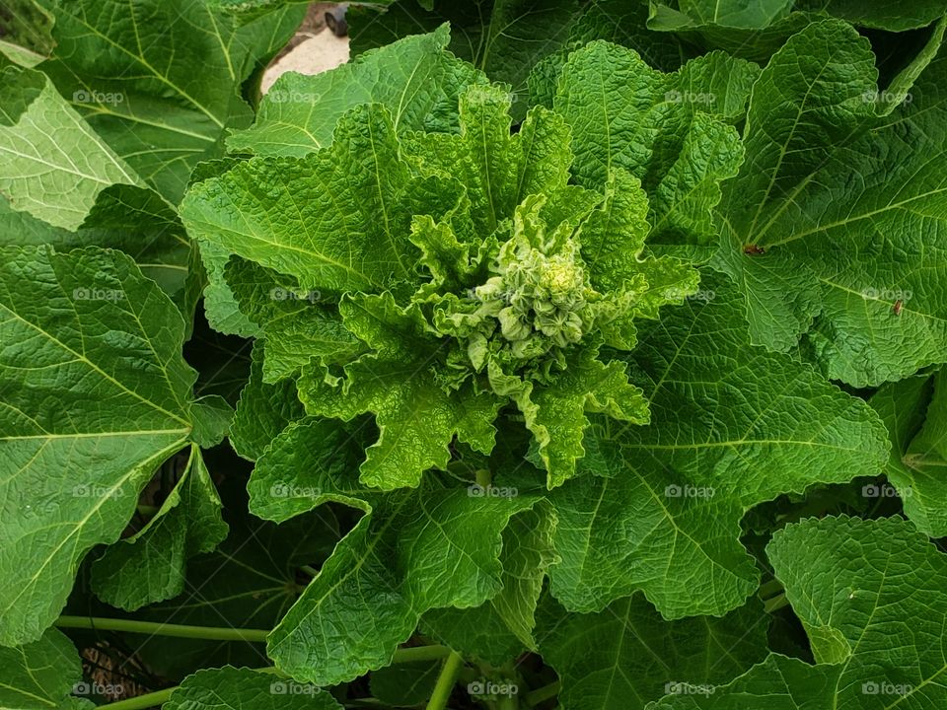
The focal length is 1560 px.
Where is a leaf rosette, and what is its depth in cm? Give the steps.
Location: (446, 282)
Edges: (182, 211), (679, 302)
Size in pixels = sqrt((679 - 182)^2 + (302 - 211)^2) = 505 px
Physical size: about 27.8 cm
Distance from the camera = focal length * physical size / size in pixels = 1560 * 27.8 / 505 = 85.9 cm
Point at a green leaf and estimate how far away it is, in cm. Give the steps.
Location: (702, 463)
Edges: (572, 608), (791, 360)
Size in pixels = sqrt((791 - 572)^2 + (608 - 360)^2) = 331 px
Physical size: about 19.3 cm
Distance from the camera = focal length * physical size / size in pixels = 1560 * 19.3 / 331 = 91.0 cm
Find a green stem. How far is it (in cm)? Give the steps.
Location: (220, 634)
Edges: (57, 619), (445, 655)
Size in pixels = sqrt((445 - 57)^2 + (655 - 619)^2) = 390 px
Physical size: about 28.2 cm
Distance from the camera = focal length * physical size / size in pixels = 1560 * 28.2 / 390 = 112.8 cm
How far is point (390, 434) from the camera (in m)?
0.839
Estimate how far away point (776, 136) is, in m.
1.018
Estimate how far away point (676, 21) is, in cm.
108.4
